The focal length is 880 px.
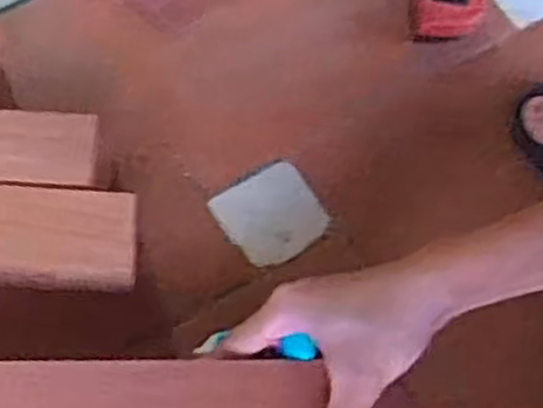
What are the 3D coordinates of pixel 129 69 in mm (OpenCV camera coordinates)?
(-113, -106, 694)

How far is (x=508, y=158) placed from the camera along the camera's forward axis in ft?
2.33

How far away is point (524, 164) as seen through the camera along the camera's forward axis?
698mm

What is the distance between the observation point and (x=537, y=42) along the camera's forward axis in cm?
77.0

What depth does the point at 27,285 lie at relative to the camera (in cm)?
60.7

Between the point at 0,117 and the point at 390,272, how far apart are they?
0.29 meters

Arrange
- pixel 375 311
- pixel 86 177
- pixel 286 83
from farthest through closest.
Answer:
pixel 286 83
pixel 86 177
pixel 375 311

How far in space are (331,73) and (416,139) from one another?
3.44 inches

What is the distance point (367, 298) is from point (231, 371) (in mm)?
92

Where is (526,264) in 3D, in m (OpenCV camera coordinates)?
(0.135, 0.034, 0.499)

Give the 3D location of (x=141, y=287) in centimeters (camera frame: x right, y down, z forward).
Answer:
(-9.3, 6.0, 62.6)

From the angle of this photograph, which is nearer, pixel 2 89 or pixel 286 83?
pixel 2 89

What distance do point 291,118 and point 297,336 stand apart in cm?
22.0

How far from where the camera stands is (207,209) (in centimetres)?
65.9

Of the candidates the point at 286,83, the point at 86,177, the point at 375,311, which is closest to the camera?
the point at 375,311

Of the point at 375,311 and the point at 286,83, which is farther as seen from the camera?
the point at 286,83

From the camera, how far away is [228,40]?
727mm

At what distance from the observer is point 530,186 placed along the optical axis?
0.69 m

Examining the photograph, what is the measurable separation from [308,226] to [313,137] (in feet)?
0.25

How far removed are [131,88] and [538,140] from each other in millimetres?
307

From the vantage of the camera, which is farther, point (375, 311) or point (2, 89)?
point (2, 89)

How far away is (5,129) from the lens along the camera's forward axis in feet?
1.98

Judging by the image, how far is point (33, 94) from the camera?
26.00 inches
